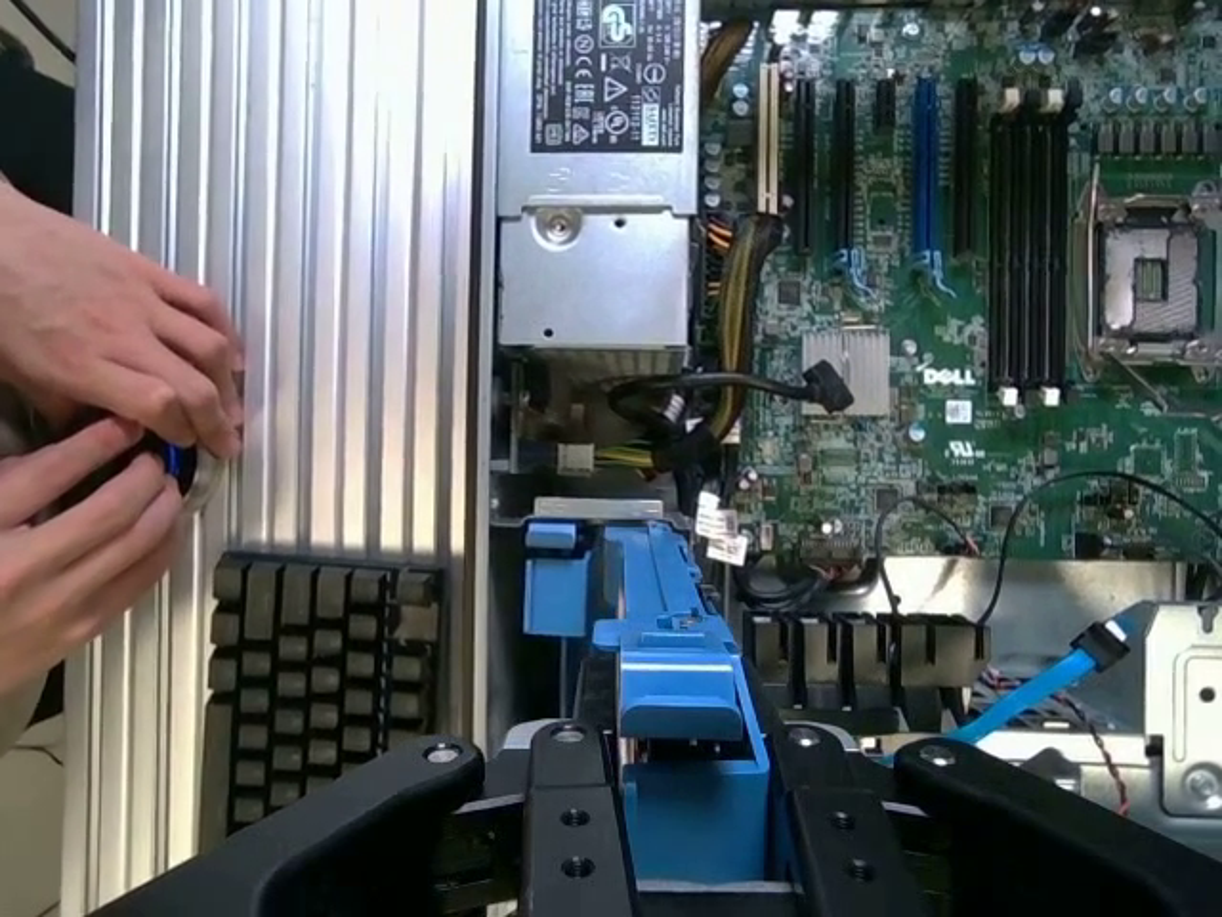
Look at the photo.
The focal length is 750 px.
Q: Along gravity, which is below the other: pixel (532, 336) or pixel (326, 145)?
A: pixel (326, 145)
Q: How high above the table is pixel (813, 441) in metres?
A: 0.016
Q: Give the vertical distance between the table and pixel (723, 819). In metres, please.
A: 0.307
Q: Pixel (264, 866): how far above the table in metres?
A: 0.337
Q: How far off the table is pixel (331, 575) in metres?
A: 0.031
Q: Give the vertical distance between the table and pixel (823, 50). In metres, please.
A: 0.019
